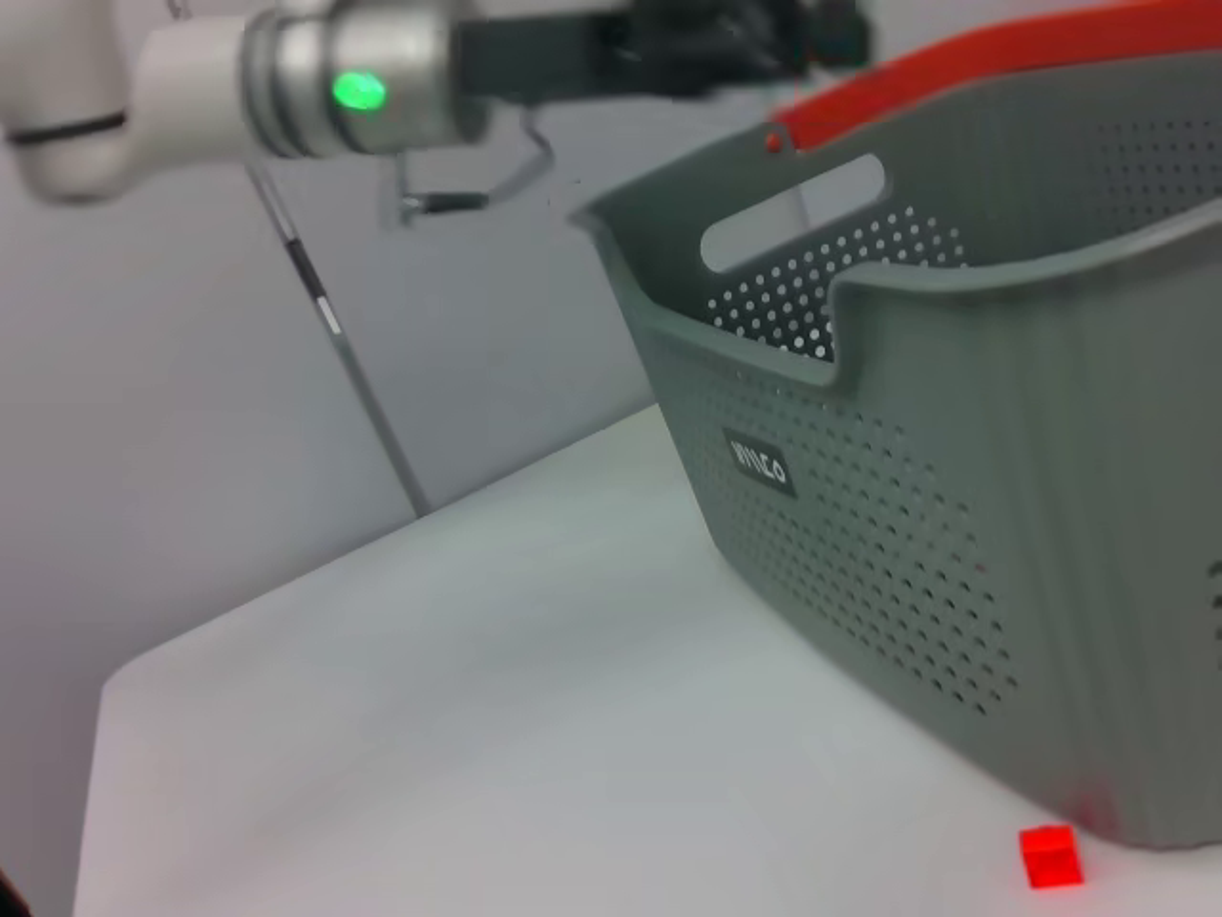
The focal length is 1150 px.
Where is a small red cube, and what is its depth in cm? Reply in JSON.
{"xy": [1047, 854], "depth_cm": 35.5}
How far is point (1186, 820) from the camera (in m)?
0.342
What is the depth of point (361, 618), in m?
0.732
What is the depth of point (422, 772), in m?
0.551
